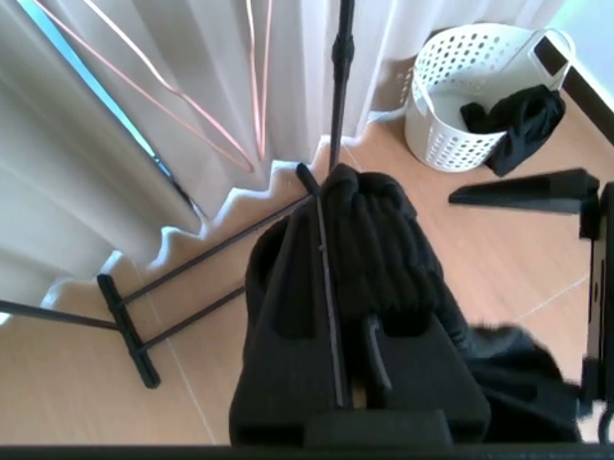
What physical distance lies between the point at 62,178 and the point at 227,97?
0.385 metres

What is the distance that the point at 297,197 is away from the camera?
1456mm

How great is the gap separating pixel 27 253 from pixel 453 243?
1.245 m

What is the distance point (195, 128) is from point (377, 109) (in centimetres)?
73.2

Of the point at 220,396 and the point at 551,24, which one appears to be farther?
the point at 551,24

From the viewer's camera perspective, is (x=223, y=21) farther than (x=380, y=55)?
No

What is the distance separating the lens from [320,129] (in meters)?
1.413

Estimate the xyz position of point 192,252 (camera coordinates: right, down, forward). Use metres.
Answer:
(-0.388, 0.074, 1.412)

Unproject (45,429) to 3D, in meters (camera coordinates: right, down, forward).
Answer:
(-0.791, 0.606, 1.247)

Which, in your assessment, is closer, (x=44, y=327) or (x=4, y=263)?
(x=4, y=263)

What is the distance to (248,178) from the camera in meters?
1.356

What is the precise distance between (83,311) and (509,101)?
148.6cm

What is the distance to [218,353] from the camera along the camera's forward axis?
131.1 centimetres

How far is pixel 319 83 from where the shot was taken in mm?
1171

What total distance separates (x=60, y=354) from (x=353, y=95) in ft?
4.024

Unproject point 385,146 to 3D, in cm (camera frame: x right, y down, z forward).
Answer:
(28.3, -30.4, 152.2)

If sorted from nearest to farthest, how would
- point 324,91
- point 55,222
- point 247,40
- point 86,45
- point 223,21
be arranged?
1. point 86,45
2. point 223,21
3. point 247,40
4. point 55,222
5. point 324,91

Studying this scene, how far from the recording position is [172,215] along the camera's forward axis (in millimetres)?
1262

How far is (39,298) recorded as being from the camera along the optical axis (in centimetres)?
133.8

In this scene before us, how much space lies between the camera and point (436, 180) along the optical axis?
147.5 centimetres

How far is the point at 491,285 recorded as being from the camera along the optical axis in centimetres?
135.8

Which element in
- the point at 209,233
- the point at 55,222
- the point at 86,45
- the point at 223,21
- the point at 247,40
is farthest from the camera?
the point at 209,233

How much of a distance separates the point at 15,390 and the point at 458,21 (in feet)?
5.780
